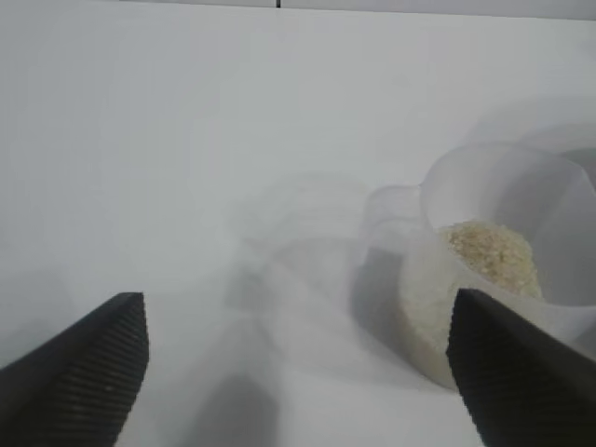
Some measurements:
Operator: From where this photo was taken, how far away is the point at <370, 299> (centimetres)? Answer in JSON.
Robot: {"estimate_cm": 24.1}
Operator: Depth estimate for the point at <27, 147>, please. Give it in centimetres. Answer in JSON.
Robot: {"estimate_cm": 29.5}
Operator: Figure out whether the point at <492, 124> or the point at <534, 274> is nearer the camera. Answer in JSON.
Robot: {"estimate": "point at <534, 274>"}
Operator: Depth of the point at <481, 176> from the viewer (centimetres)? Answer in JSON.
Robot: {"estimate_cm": 20.7}
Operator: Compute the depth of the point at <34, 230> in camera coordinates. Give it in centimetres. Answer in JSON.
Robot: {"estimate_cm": 25.7}
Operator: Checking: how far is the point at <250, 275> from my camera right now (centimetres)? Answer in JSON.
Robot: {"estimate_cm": 24.6}
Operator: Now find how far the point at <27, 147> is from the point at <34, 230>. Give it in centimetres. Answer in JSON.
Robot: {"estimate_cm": 6.7}
